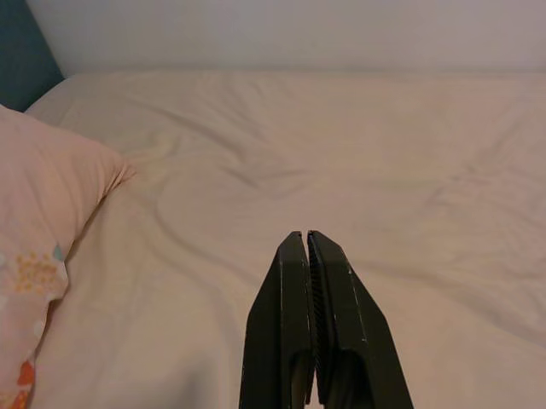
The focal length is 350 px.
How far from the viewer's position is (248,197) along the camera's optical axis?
55.7cm

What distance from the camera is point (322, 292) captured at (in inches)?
3.12

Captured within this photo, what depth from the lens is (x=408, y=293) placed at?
427 millimetres

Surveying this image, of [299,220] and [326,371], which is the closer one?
[326,371]

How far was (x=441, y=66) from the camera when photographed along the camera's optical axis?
0.83 meters

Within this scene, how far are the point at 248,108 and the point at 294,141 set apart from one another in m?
0.16

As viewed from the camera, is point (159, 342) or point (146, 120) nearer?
point (159, 342)

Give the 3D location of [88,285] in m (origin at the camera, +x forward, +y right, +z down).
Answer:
(0.450, -0.243, 0.112)

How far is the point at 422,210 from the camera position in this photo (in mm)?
529

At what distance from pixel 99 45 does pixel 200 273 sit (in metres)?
0.72

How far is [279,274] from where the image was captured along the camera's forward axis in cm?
8.3

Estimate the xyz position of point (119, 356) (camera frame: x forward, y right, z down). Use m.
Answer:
(0.382, -0.172, 0.174)

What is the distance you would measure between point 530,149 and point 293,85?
491 mm

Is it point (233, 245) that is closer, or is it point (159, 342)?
point (159, 342)

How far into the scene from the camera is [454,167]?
23.64 inches

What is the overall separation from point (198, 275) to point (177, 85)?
1.773 feet

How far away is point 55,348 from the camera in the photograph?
390mm

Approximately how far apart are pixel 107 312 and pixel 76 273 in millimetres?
86

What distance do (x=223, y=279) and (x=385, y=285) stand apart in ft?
0.67

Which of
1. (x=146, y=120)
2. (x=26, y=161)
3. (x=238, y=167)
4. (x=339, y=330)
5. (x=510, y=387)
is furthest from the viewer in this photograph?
(x=146, y=120)

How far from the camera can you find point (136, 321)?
41.1 cm

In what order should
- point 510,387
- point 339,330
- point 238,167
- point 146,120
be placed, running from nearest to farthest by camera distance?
1. point 339,330
2. point 510,387
3. point 238,167
4. point 146,120

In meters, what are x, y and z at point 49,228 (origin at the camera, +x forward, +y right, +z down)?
(0.420, -0.275, 0.035)
